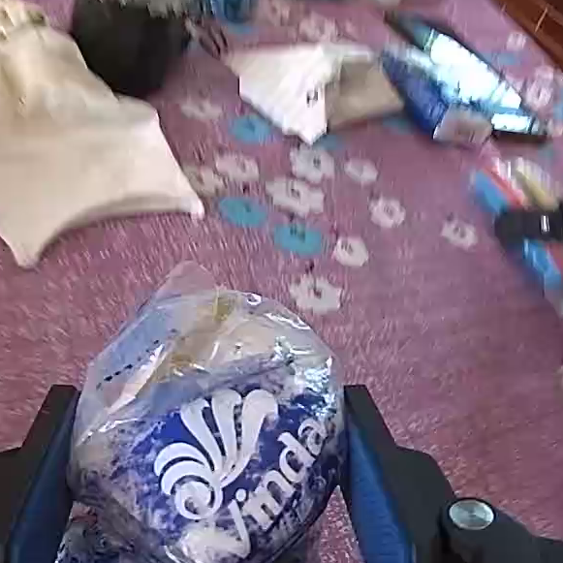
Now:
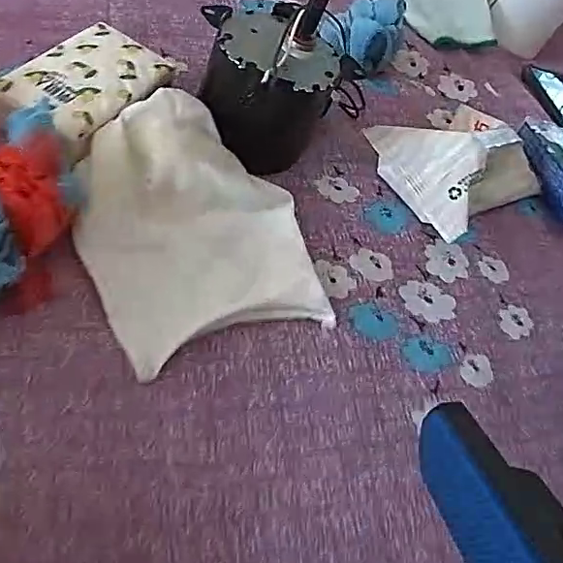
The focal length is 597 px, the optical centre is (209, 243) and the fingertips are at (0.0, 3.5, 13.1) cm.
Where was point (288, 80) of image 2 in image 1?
[144, 7]
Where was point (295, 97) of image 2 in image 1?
[152, 24]
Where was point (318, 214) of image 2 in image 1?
[183, 128]
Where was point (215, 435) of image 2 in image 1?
[95, 311]
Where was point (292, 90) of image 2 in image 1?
[148, 16]
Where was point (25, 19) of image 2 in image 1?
out of view
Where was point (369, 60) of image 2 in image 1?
[229, 4]
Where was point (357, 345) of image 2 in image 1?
[227, 231]
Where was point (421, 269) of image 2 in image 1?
[286, 170]
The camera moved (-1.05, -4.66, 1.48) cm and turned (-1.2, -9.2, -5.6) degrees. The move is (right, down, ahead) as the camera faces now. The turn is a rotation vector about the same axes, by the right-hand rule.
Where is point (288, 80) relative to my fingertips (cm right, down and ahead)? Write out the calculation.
Same point in image 1: (144, 7)
Lens distortion: too large to triangulate
Estimated depth: about 23.9 cm
Right of the camera: about 3.3 cm
Down from the camera: about -6.7 cm
Offset = (right, down, depth) - fingertips = (3.3, -6.7, 23.9) - (0.0, 3.5, 13.1) = (3.3, -10.2, 10.8) cm
Is that point where the fingertips would close? no
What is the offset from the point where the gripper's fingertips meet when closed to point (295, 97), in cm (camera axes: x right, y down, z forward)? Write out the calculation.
Same point in image 1: (152, 24)
Lens distortion: too large to triangulate
Estimated depth: about 24.2 cm
Right of the camera: about 3.6 cm
Down from the camera: about -6.1 cm
Offset = (right, down, depth) - fingertips = (3.6, -6.1, 24.2) - (0.0, 3.5, 13.1) = (3.6, -9.6, 11.1) cm
Is that point where the fingertips would close? no
